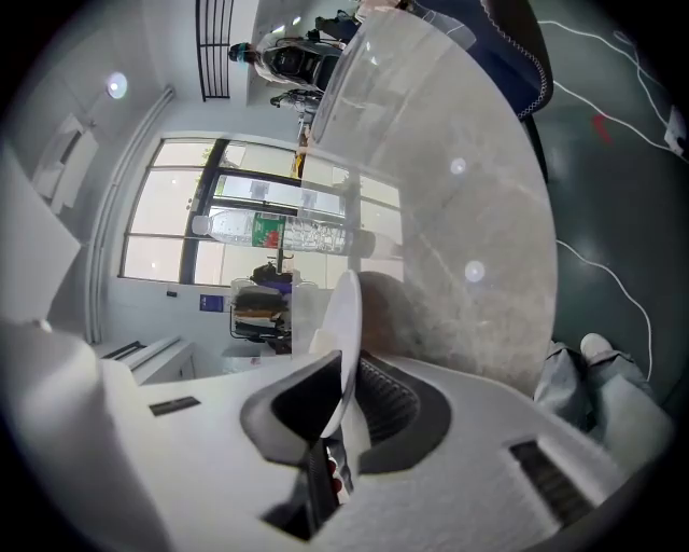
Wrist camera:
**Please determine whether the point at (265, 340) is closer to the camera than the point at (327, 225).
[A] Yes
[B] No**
B

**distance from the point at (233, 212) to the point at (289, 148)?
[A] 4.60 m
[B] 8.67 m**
A

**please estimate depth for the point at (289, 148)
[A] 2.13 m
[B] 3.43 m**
B

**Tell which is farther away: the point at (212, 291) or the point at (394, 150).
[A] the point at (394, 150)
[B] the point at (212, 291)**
B

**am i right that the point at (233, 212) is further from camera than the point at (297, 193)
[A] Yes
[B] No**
B

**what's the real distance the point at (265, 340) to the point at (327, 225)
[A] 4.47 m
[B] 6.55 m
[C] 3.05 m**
C

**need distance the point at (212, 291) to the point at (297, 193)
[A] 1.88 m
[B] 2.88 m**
B

